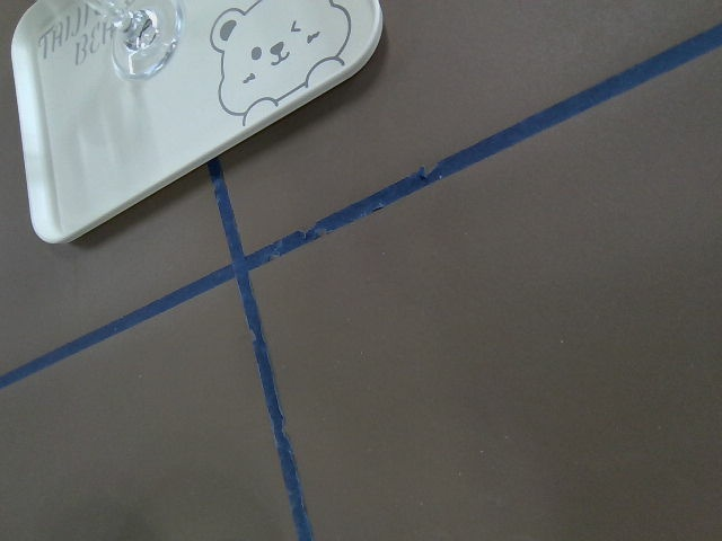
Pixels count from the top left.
Judging by depth only, is the surface at (403, 50) nearer to the viewer than the surface at (161, 124)?
=> Yes
From where the camera sits, does the surface at (466, 117) lie nearer than the surface at (205, 264)?
=> Yes
Let me check the distance from the surface at (389, 253) to the surface at (205, 264).
=> 13.0 cm
